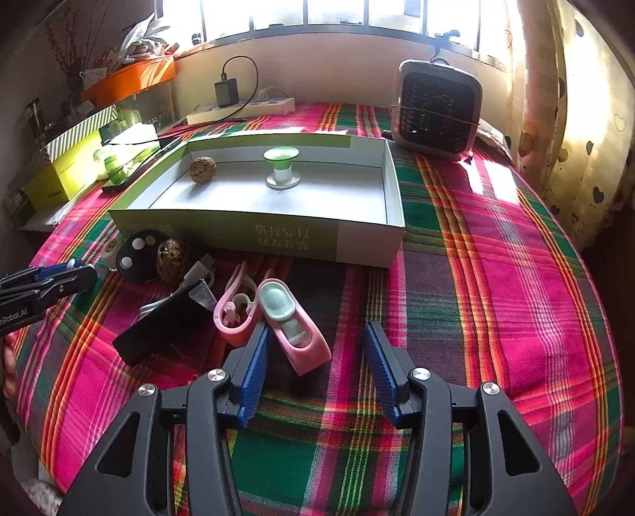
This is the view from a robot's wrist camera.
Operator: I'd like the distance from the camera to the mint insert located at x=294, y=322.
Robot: about 11.2 centimetres
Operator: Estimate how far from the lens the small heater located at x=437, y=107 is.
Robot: about 22.8 centimetres
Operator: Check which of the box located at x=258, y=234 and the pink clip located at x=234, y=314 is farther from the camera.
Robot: the box
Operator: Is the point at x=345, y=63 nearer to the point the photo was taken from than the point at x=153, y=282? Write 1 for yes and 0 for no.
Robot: 0
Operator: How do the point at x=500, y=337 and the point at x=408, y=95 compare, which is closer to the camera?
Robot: the point at x=500, y=337
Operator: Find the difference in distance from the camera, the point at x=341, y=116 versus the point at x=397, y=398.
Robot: about 34.6 centimetres
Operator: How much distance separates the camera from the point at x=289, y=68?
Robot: about 44.8 centimetres
